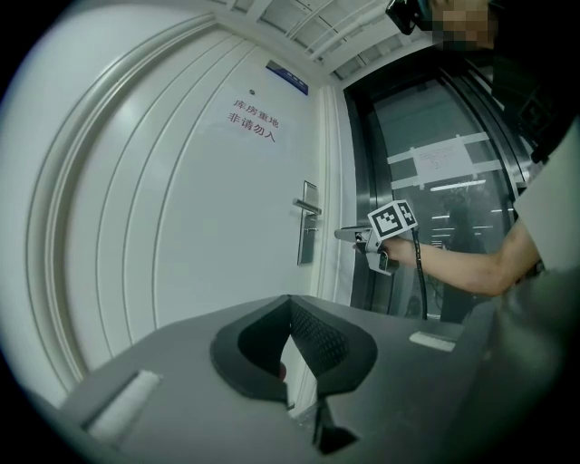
Report the depth value at pixel column 314, row 247. Use cm. Answer: 52.8
Tell me: pixel column 225, row 246 or pixel column 307, row 285, which is nearer the camera? Answer: pixel column 225, row 246
In this photo, does pixel column 294, row 247 lie less than 30 centimetres from the point the shot was taken from? (Y/N) Answer: N
Is the gap between the camera and pixel column 191, row 314 smaller than 20 centimetres? (Y/N) Answer: N
Measure how far pixel column 232, row 191 and pixel column 191, row 314 are from each other. Use cm. Answer: 36.0
What's the camera depth reading for pixel column 301, row 219 in cm? Answer: 51.6
Roughly how far is pixel column 294, row 247 from pixel column 225, row 246 in the actual scene in cm? Answer: 23.9
